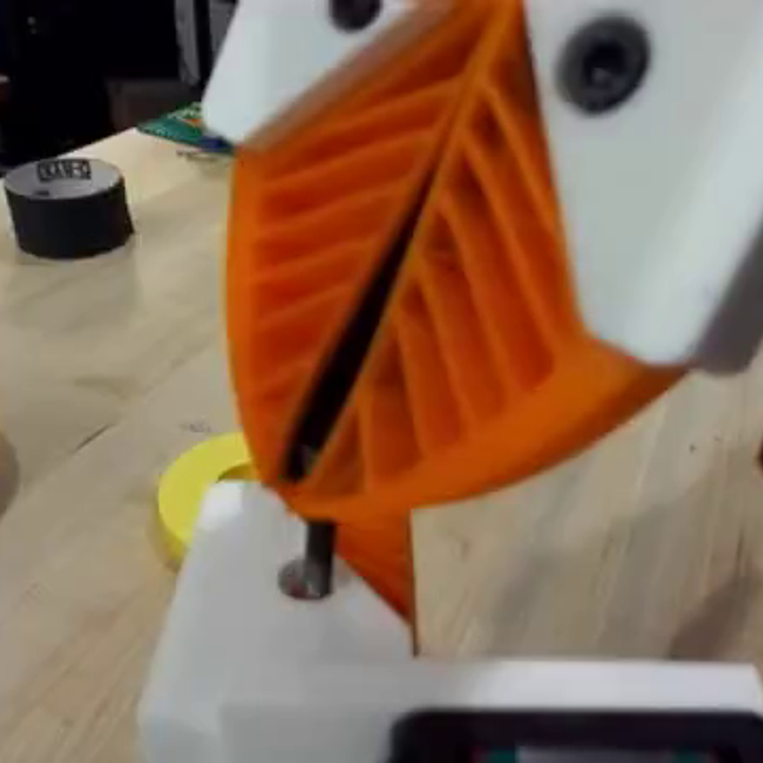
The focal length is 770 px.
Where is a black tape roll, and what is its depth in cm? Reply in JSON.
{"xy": [66, 191], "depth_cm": 57.1}
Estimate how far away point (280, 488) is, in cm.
14.5
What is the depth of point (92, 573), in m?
0.345
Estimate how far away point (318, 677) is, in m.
0.107
